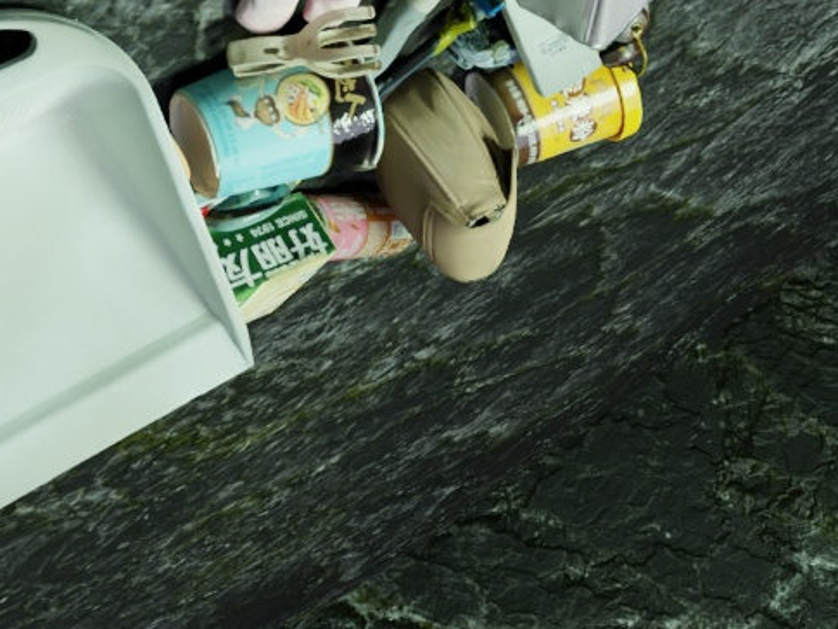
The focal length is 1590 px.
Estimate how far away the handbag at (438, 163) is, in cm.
129.1
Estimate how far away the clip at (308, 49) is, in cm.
104.6
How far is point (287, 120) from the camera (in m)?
1.031
